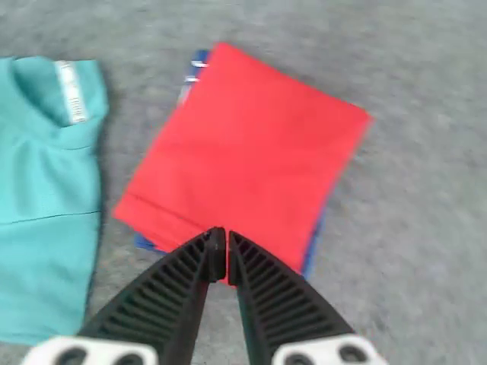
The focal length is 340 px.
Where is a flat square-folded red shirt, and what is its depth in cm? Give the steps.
Position in the image: (250, 152)
Edges: (160, 133), (321, 211)
Size in pixels = √((321 - 160)² + (211 - 133)²) = 179 px
Real size ≈ 13.1 cm
Distance from the camera = focal length · real size / size in pixels = 340 · 13.1 / 179 = 24.9 cm
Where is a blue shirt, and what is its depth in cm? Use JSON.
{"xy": [148, 244], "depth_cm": 25.5}
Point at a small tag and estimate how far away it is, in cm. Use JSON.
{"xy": [195, 72], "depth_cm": 28.1}
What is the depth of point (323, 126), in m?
0.266
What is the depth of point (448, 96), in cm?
34.9
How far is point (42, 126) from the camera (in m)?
0.258
